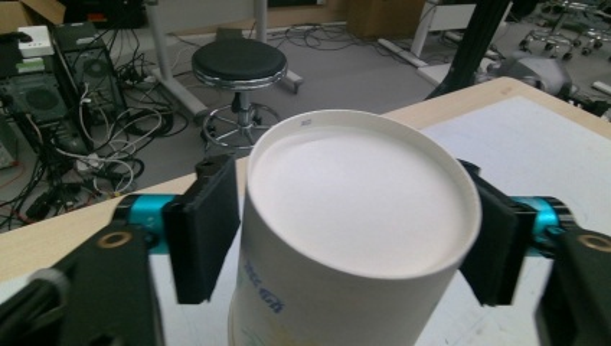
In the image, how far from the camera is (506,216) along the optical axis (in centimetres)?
7.4

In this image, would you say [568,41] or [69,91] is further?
[568,41]

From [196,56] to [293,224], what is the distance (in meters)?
1.09

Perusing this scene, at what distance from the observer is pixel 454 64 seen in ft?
4.33

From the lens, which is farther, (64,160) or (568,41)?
(568,41)

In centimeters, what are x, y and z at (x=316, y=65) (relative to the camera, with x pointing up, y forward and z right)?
(70.3, 205.1, 6.9)

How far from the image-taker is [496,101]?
1.814 feet

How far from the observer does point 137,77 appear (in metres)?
1.66

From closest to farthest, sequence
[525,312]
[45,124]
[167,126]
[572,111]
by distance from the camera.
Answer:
[525,312]
[572,111]
[45,124]
[167,126]

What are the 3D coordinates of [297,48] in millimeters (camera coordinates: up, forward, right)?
(889, 2233, -59)

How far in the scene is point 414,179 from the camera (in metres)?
0.08

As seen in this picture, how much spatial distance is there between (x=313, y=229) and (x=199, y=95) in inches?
68.38

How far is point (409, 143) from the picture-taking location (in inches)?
3.60

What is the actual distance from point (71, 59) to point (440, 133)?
1.37 metres

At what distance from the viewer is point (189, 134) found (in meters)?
1.41

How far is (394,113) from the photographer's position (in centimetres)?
49.6

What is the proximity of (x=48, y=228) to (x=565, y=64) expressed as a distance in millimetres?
3272

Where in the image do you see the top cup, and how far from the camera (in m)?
(360, 238), 0.067 m
